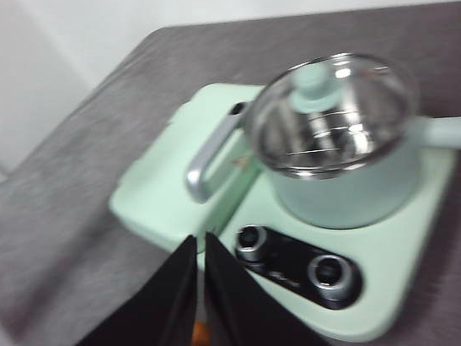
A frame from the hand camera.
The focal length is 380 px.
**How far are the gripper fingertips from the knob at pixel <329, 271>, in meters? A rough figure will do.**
0.25m.

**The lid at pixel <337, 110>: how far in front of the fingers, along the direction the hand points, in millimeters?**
229mm.

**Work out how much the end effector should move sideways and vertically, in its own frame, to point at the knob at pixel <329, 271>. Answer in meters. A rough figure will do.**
0.11m to the right, then 0.14m down.

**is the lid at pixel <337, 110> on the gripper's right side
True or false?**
True.

